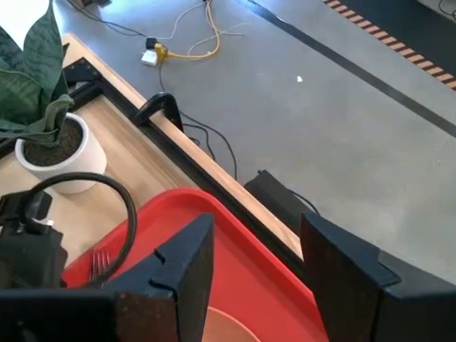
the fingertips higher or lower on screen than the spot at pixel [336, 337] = higher
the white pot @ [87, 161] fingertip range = 37.8 cm
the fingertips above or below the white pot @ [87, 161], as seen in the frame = below
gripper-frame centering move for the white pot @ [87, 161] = 21.0 cm left, 8.0 cm down
